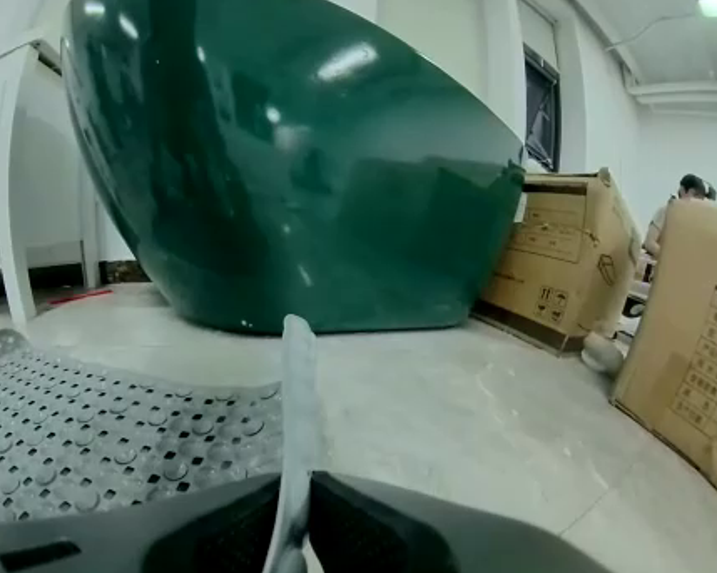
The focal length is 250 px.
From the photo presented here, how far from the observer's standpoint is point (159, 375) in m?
0.26

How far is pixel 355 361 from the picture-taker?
0.41 m

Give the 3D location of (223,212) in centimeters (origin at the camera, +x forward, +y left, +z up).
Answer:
(35.5, 19.9, 12.1)

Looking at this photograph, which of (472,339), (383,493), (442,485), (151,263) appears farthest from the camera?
(472,339)

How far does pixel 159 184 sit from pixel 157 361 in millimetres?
280

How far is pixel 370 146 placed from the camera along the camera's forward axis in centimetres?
40.7

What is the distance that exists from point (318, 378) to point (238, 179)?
31.2 cm

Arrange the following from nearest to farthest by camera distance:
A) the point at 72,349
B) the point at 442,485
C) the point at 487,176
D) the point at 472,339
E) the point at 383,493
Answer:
the point at 383,493 → the point at 442,485 → the point at 72,349 → the point at 487,176 → the point at 472,339

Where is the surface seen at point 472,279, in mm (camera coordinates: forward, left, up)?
(672, -298, 25)

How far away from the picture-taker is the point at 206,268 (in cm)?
38.8

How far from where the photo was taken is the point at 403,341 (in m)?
0.56

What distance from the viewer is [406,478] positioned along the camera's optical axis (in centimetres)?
19.1

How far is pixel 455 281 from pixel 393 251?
221mm

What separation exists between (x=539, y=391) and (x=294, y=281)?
50.4 centimetres

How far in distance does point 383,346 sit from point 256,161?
1.304ft

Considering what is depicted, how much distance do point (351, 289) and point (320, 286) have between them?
6.7 centimetres

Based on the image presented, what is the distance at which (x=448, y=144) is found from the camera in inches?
18.91

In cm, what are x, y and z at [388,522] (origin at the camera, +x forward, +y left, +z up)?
(5.5, -1.2, -6.7)

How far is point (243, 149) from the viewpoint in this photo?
32.2 centimetres

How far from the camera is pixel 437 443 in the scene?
24.7cm

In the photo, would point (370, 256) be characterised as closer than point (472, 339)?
Yes

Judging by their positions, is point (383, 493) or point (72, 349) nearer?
point (383, 493)

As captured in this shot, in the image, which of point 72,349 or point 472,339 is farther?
point 472,339
